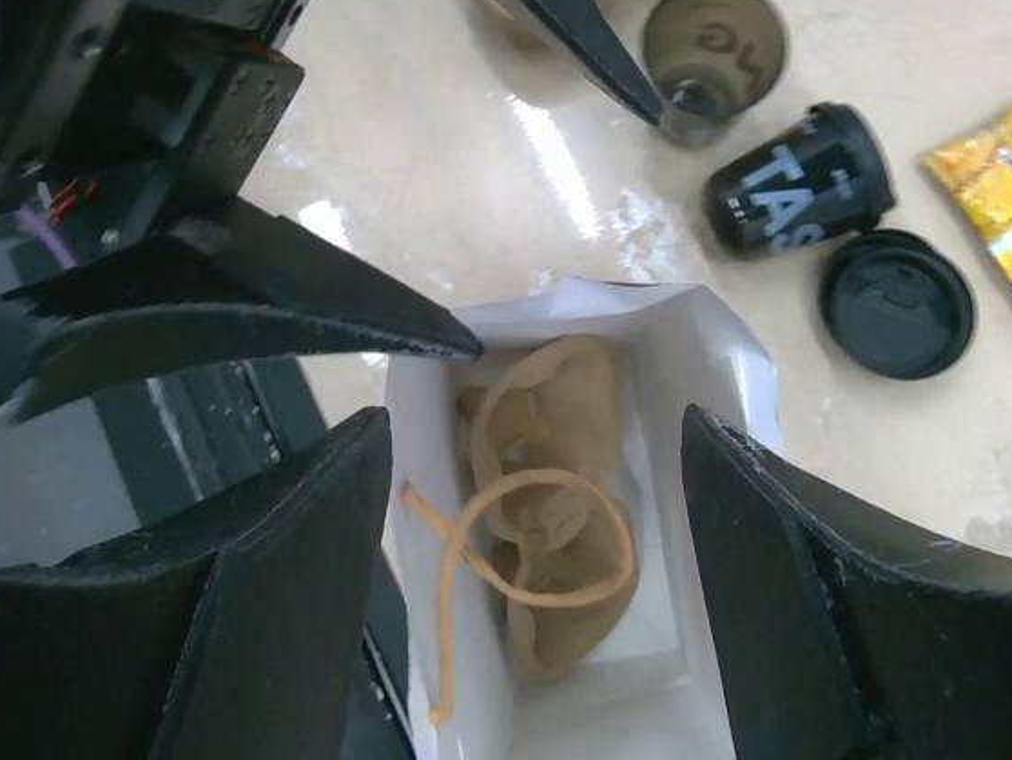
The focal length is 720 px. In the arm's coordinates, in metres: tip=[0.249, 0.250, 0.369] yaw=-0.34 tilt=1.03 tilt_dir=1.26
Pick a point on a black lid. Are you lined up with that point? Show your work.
Black lid: pixel (896, 302)
Where the gripper would land if lowered vertically: (563, 438)
Gap right in the image ≈ 0.223 m
Gap up in the image ≈ 0.090 m
Image right, in the arm's axes = (cos(yaw), sin(yaw)) = (cos(-0.34), sin(-0.34)) = (0.943, -0.333)
Image up, in the arm's axes = (-sin(yaw), cos(yaw)) = (0.333, 0.943)
Move = gap right × image right + gap up × image up = 0.223 × (0.943, -0.333) + 0.090 × (0.333, 0.943) = (0.240, 0.011) m
Target = tip + move = (0.249, 0.250) + (0.240, 0.011) = (0.489, 0.261) m
Length of the move = √(0.240² + 0.011²) = 0.240 m
Lined up (within 0.02 m)? 0.240 ≥ 0.02, so no
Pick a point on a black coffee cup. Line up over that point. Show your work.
Black coffee cup: pixel (815, 184)
Where the gripper would land if lowered vertically: (563, 438)
Gap right in the image ≈ 0.155 m
Gap up in the image ≈ 0.153 m
Image right, in the arm's axes = (cos(yaw), sin(yaw)) = (cos(-0.34), sin(-0.34)) = (0.943, -0.333)
Image up, in the arm's axes = (-sin(yaw), cos(yaw)) = (0.333, 0.943)
Move = gap right × image right + gap up × image up = 0.155 × (0.943, -0.333) + 0.153 × (0.333, 0.943) = (0.197, 0.093) m
Target = tip + move = (0.249, 0.250) + (0.197, 0.093) = (0.446, 0.343) m
Length of the move = √(0.197² + 0.093²) = 0.218 m
Already lined up (within 0.02 m)? 0.218 ≥ 0.02, so no
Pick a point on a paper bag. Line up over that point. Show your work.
Paper bag: pixel (642, 697)
Where the gripper would land if lowered vertically: (563, 438)
Gap right in the image ≈ 0.047 m
Gap up in the image ≈ -0.158 m
Image right, in the arm's axes = (cos(yaw), sin(yaw)) = (cos(-0.34), sin(-0.34)) = (0.943, -0.333)
Image up, in the arm's axes = (-sin(yaw), cos(yaw)) = (0.333, 0.943)
Move = gap right × image right + gap up × image up = 0.047 × (0.943, -0.333) + (-0.158) × (0.333, 0.943) = (-0.008, -0.165) m
Target = tip + move = (0.249, 0.250) + (-0.008, -0.165) = (0.241, 0.085) m
Length of the move = √((-0.008)² + (-0.165)²) = 0.165 m
Already lined up (within 0.02 m)? 0.165 ≥ 0.02, so no
